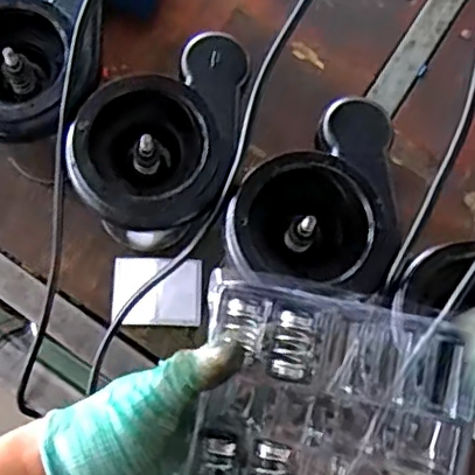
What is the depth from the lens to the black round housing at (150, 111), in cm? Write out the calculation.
Opposite edges: (193, 36), (193, 221)
Actual size across the line of sight ≈ 14.2 cm
Apparent size = 221 - 36 = 185 px
Focal length ≈ 670 px
Depth = focal length * actual size / apparent size = 670 * 14.2 / 185 = 51.4 cm
